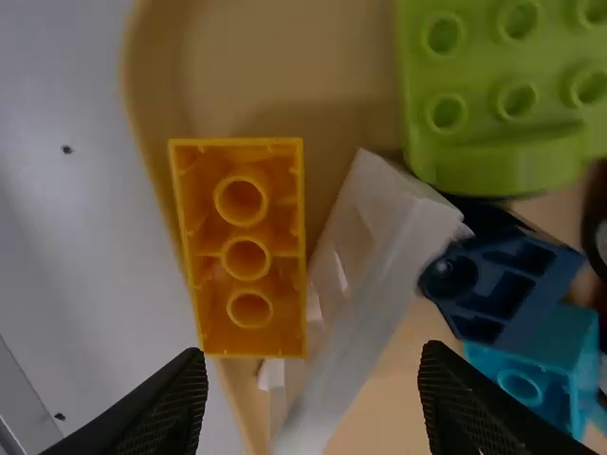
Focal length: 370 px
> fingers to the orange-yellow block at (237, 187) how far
5.2 centimeters, roughly.
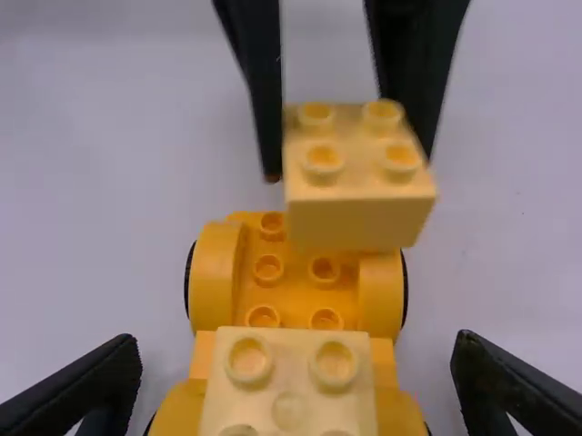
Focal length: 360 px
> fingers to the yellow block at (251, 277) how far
2.3 centimeters, roughly.
